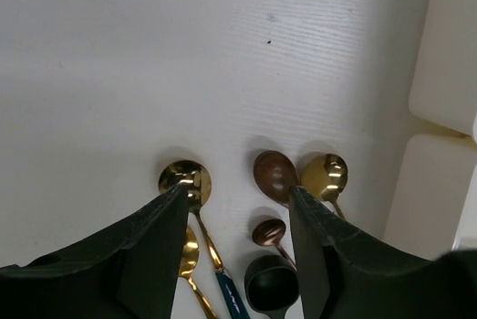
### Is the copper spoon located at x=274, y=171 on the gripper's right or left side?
Right

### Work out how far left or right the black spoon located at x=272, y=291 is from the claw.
2.4 centimeters to the right

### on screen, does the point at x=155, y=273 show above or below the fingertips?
Below

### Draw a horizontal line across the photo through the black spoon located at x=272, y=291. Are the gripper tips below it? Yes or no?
No

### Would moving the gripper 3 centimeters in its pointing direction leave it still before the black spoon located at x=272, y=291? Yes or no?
No

